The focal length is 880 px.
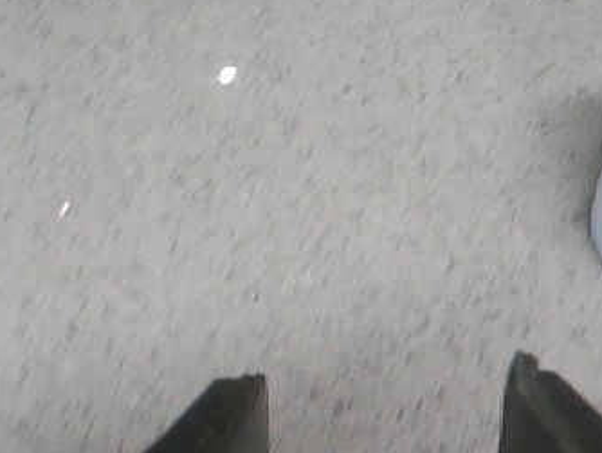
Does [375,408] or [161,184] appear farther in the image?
[161,184]

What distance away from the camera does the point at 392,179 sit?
34.7 cm

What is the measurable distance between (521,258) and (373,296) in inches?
2.39

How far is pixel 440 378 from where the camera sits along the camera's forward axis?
0.312 m

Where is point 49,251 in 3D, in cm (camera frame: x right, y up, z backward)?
(-8.8, -0.9, -32.4)

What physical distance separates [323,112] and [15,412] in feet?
0.520

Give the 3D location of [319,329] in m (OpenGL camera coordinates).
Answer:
(0.007, -0.037, -0.318)

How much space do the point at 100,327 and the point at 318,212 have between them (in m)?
0.089

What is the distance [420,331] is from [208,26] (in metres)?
0.156

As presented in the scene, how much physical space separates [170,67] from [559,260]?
6.80 inches

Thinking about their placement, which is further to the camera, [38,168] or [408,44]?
[408,44]

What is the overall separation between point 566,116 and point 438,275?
9.6 centimetres

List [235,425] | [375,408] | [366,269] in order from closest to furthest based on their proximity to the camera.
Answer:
[235,425] < [375,408] < [366,269]

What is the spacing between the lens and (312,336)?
316 mm

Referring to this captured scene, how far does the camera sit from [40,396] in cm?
30.1

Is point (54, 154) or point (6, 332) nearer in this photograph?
point (6, 332)

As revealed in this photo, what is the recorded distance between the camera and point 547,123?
0.364 metres

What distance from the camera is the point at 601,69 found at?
378 mm

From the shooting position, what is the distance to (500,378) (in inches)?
12.34

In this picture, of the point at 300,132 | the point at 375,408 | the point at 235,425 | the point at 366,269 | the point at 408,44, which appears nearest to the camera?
the point at 235,425

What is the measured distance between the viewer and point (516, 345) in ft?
1.048

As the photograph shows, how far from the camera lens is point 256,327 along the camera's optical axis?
1.038 ft

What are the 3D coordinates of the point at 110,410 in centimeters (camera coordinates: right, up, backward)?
(-6.2, -6.1, -30.0)
